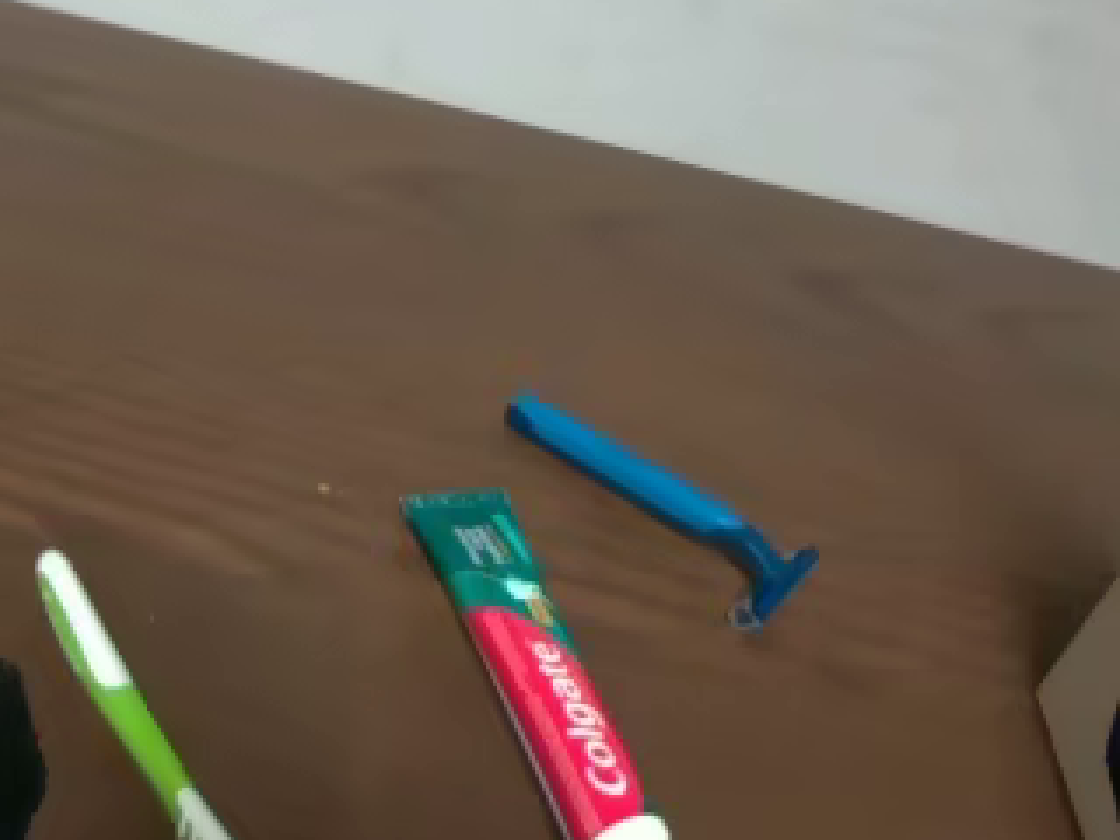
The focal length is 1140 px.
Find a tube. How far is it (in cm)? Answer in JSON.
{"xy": [463, 519], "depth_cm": 33.4}
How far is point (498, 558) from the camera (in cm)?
32.2
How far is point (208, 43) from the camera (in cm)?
59.9
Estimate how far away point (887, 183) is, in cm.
62.6
